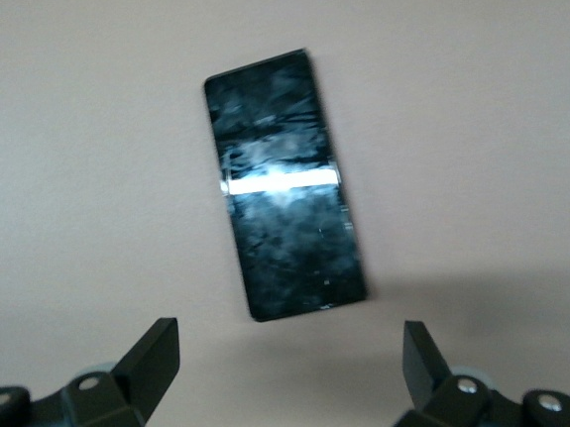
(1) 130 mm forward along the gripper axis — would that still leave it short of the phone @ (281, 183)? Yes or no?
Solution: No
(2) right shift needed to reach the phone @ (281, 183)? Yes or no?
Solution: No
